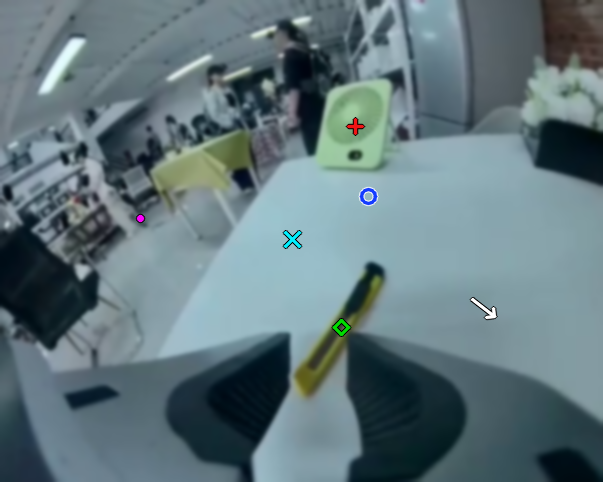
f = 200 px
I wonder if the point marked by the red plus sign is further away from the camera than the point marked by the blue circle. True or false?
True.

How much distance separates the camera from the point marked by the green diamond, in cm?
12.7 cm.

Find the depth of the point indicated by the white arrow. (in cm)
9.7 cm.

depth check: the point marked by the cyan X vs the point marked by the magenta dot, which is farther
The point marked by the magenta dot.

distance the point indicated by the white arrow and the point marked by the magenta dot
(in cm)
476.3 cm.

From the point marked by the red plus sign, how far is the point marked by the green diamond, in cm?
31.9 cm.

